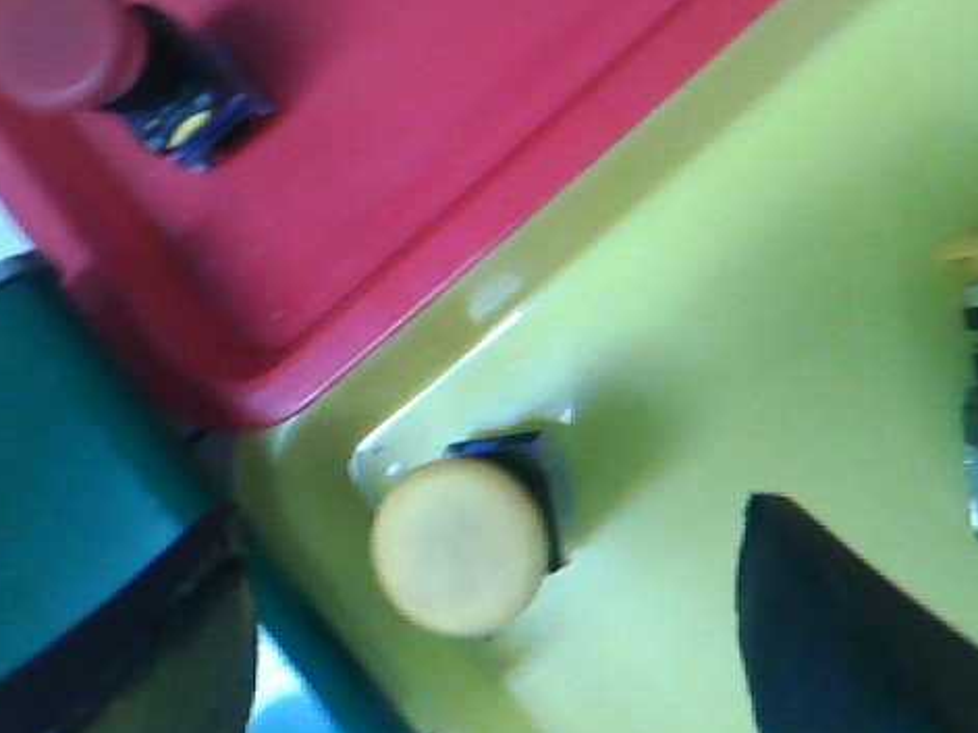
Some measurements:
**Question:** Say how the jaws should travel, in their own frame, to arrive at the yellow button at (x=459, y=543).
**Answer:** left 1.1 cm, then down 5.3 cm, then forward 8.7 cm

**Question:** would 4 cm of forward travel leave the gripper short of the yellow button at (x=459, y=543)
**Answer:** yes

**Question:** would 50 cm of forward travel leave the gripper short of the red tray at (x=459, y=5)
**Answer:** no

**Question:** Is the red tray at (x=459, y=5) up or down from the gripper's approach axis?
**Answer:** up

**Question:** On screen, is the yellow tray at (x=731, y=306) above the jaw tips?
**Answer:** yes

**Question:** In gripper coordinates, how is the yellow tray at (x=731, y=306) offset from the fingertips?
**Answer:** right 6.2 cm, then down 2.9 cm, then forward 16.6 cm

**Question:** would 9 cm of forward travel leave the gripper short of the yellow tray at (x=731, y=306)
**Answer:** yes

